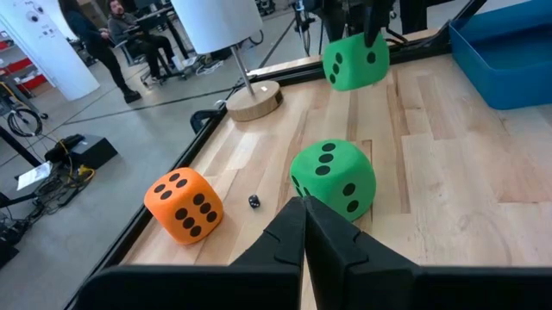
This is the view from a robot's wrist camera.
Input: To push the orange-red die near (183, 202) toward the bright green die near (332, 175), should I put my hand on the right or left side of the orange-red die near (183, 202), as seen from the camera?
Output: left
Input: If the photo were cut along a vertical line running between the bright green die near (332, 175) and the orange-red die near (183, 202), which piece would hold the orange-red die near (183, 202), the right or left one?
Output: left
